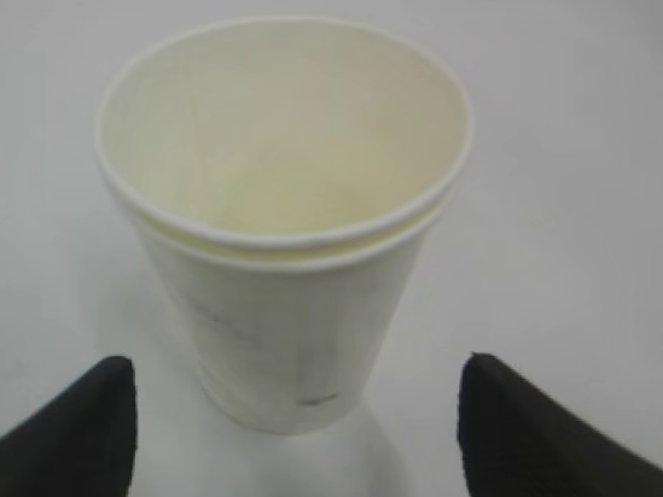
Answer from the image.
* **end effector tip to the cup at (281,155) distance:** 7.1 centimetres.
